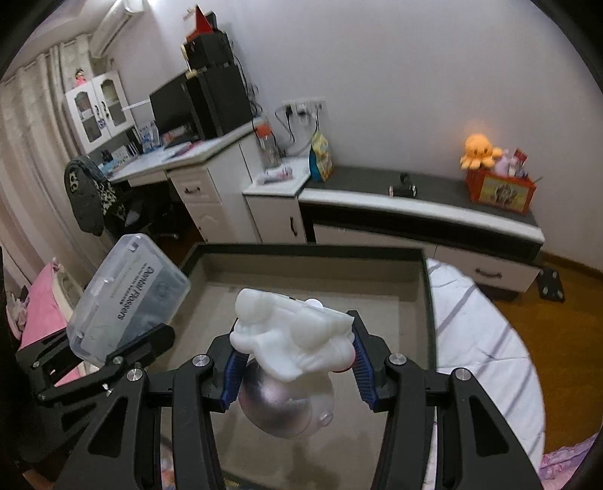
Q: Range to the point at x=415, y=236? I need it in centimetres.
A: 87.6
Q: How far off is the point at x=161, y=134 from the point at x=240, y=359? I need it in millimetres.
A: 1823
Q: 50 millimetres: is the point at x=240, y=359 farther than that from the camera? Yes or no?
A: yes
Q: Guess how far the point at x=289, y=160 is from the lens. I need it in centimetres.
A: 126.4
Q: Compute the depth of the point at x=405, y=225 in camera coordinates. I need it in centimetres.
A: 87.3
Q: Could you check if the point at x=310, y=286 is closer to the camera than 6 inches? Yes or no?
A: no
